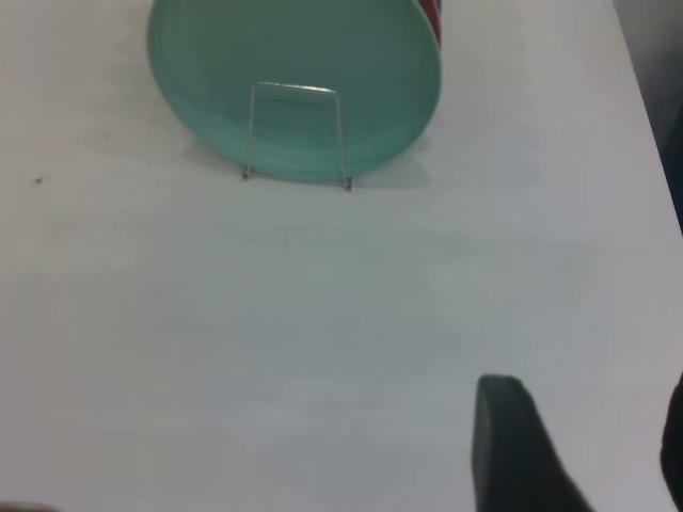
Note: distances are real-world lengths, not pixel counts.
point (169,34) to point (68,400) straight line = 10.7 inches
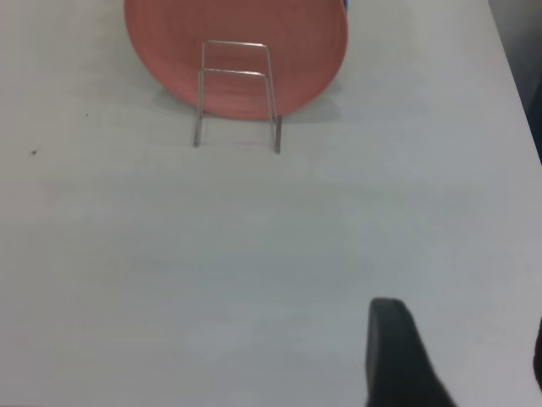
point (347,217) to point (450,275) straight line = 4.1 inches
